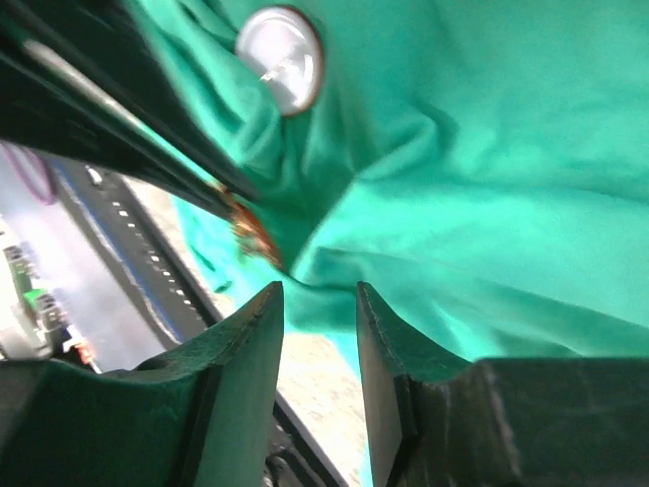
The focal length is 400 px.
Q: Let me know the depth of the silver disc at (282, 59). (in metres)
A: Approx. 0.163 m
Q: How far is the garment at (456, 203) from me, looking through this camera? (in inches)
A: Approx. 4.5 in
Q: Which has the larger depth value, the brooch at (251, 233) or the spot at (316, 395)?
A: The spot at (316, 395)
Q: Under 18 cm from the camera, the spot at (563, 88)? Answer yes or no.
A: Yes
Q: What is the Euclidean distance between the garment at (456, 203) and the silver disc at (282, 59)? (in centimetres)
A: Approx. 9.8 cm
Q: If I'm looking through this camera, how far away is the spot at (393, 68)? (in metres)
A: Approx. 0.132 m
